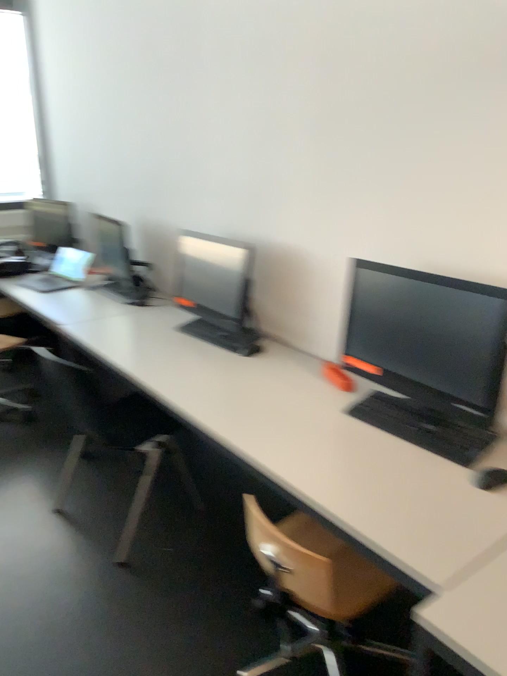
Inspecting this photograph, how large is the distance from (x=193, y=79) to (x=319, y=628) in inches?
103

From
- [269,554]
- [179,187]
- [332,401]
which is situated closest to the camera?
[269,554]

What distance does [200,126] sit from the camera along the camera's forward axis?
117 inches

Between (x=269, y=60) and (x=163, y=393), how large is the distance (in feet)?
4.88

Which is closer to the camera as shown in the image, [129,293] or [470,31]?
[470,31]

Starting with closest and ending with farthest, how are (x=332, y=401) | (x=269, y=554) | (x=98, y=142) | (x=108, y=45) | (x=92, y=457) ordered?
1. (x=269, y=554)
2. (x=332, y=401)
3. (x=92, y=457)
4. (x=108, y=45)
5. (x=98, y=142)

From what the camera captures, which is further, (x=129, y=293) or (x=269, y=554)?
(x=129, y=293)

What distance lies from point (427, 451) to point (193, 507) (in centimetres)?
124

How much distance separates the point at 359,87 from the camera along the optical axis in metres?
2.02

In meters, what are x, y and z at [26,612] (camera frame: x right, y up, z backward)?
(-0.80, -1.00, -2.00)

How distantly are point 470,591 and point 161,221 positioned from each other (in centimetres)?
290

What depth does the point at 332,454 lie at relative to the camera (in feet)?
5.37

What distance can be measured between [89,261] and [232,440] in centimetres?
246

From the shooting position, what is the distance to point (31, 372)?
13.4 ft

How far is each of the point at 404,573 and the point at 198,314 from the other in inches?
75.6

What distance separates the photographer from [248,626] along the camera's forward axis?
1938mm

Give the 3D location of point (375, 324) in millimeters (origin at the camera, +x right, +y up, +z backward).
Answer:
(436, 21, -2002)

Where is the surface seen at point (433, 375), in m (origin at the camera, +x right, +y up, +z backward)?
(0.55, -0.14, -1.72)

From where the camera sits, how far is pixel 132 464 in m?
2.95

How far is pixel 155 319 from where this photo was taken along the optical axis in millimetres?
2932

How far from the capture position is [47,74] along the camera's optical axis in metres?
4.96

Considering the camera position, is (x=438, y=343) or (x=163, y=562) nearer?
(x=438, y=343)

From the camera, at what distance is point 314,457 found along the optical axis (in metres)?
1.63
